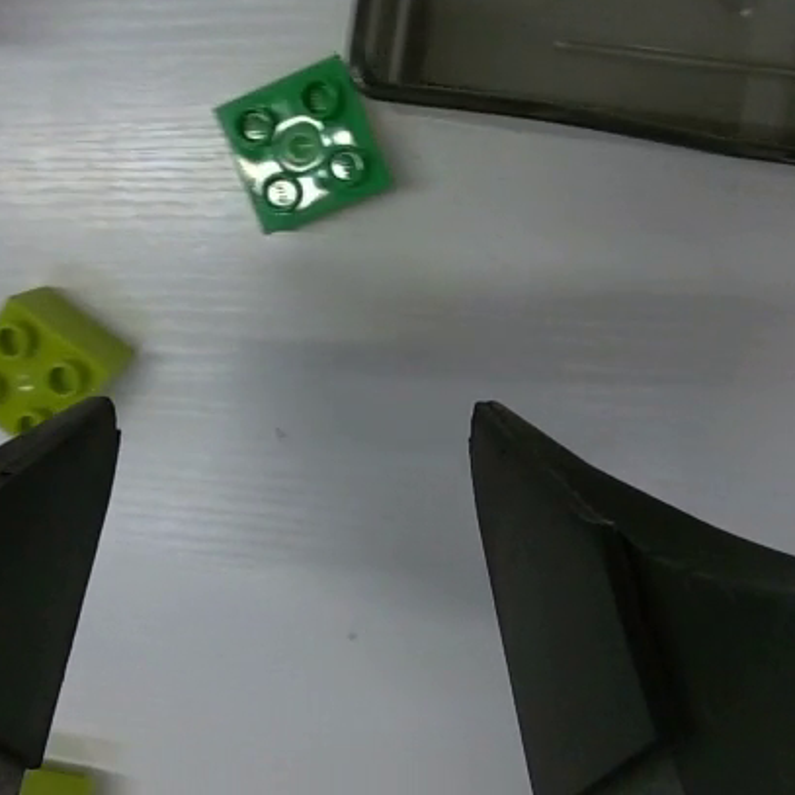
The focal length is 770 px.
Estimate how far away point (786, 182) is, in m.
0.179
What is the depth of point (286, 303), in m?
0.199
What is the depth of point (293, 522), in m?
0.210
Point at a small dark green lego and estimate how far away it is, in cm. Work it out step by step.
Position in the image: (309, 159)
Edge pixels: (277, 82), (332, 212)
Apparent size = sqrt((332 - 277)**2 + (212 - 82)**2) = 141 px
Real size ~ 3.1 cm
Distance from the camera = focal length * real size / apparent size = 770 * 3.1 / 141 = 16.9 cm
